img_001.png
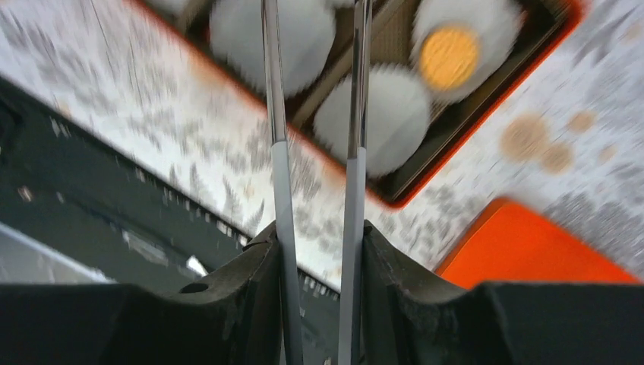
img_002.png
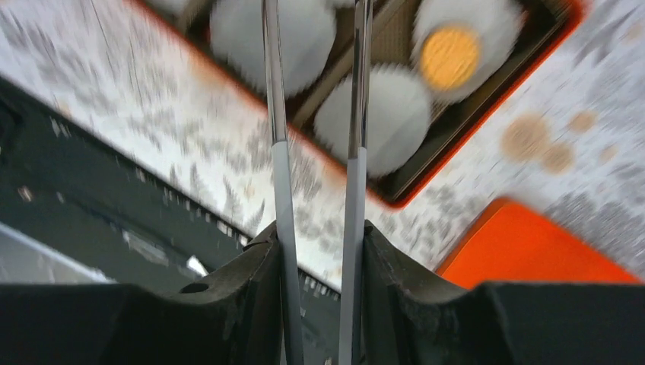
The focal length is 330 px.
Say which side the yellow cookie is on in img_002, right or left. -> right
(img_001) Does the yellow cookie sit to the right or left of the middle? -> right
